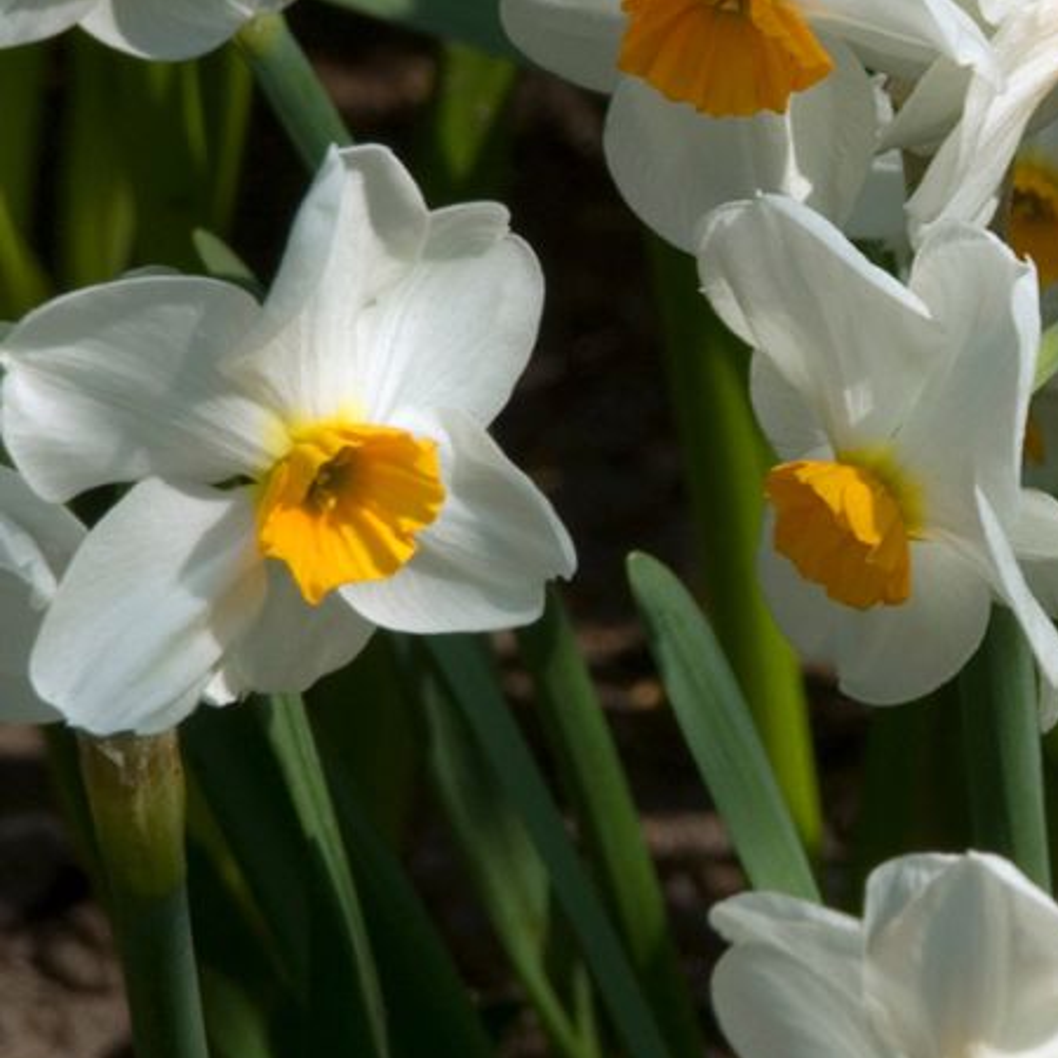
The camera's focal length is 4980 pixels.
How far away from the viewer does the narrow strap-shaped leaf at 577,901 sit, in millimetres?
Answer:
457 mm
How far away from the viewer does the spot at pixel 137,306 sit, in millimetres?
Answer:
362 mm
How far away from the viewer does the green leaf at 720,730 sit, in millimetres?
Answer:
427 mm
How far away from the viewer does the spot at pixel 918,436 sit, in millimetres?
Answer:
353 mm
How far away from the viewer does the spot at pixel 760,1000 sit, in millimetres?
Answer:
339 mm
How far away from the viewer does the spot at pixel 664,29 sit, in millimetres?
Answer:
363 mm
